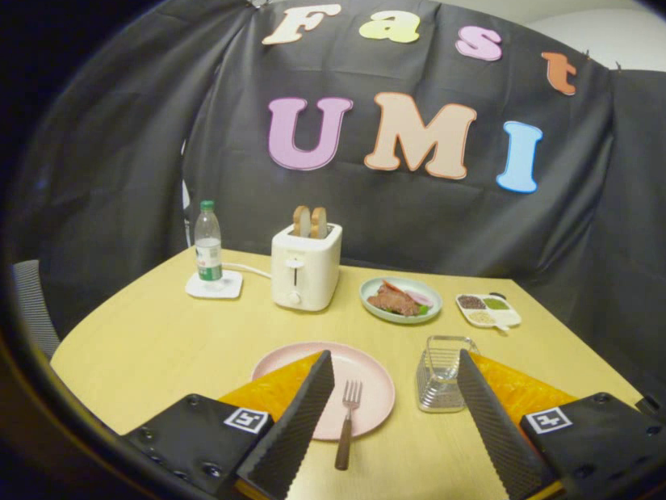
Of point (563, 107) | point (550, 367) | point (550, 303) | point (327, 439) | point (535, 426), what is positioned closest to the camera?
point (535, 426)

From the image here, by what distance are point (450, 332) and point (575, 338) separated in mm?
365

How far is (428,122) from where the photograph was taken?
2.459ft

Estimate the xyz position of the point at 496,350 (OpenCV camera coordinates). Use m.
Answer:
(0.319, 0.243, 0.427)

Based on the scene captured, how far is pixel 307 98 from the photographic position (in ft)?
2.543

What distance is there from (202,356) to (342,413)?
24.9cm

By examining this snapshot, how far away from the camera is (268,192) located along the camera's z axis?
2.904ft

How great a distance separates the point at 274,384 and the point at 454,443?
0.301 meters

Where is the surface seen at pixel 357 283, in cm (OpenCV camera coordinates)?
(6.3, 10.3, 70.0)

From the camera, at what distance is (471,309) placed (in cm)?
57.1

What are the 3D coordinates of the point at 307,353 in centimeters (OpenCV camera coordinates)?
(-5.1, 18.8, 39.9)

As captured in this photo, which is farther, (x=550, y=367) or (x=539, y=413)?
(x=550, y=367)

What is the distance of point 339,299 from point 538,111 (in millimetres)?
1055

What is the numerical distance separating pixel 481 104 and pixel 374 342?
0.932m

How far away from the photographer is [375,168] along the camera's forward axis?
2.676 ft

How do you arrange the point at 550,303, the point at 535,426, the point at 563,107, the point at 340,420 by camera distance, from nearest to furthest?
1. the point at 535,426
2. the point at 340,420
3. the point at 563,107
4. the point at 550,303

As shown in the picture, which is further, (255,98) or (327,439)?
(255,98)

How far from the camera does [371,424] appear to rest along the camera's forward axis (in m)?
0.266

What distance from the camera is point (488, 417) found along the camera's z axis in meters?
0.072

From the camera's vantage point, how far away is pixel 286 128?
814 mm

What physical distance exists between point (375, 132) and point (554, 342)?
87.9 centimetres

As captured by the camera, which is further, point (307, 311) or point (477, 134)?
point (477, 134)

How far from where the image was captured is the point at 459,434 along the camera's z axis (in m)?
0.240
